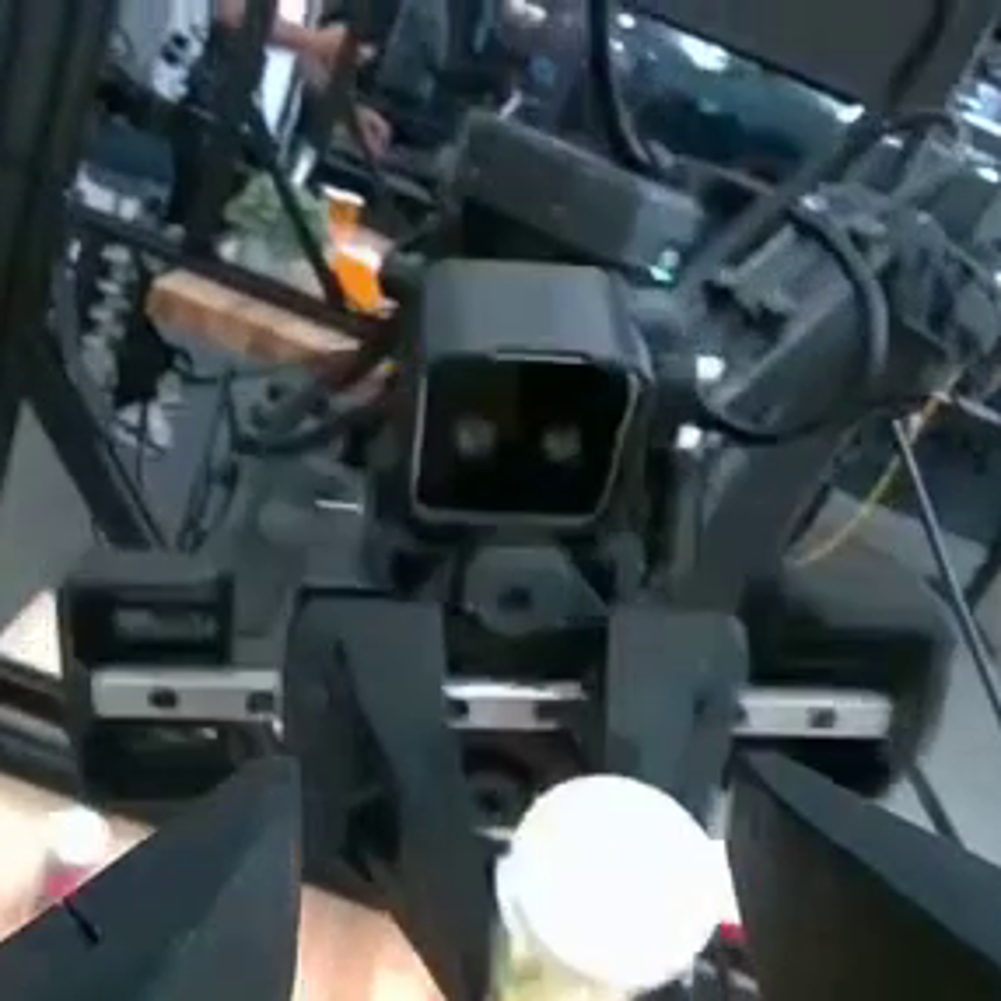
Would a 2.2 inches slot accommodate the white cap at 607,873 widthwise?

Yep.

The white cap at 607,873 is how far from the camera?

0.146 metres.

